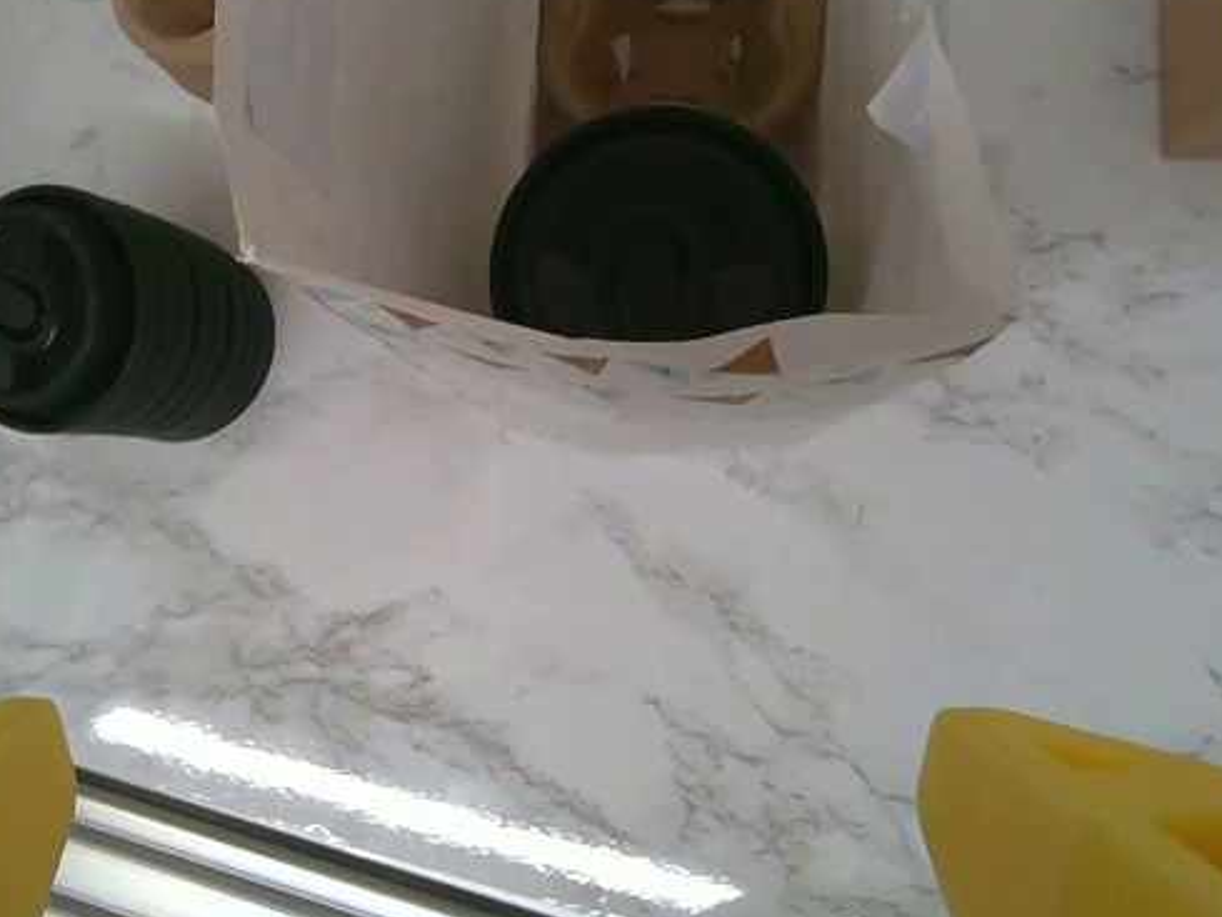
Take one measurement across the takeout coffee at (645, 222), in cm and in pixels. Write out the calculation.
Actual span ~ 8.3 cm
Opposite edges: (498, 222), (818, 222)
Span in pixels = 818 - 498 = 320 px
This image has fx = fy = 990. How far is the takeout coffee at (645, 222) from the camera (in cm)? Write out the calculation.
Distance from the camera = focal length * actual span / span in pixels = 990 * 8.3 / 320 = 25.7 cm
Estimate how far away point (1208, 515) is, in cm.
35.5
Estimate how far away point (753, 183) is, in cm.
24.9
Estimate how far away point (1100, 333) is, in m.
0.370
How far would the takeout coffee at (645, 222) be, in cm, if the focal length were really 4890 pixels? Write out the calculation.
Distance from the camera = focal length * actual span / span in pixels = 4890 * 8.3 / 320 = 126.8 cm
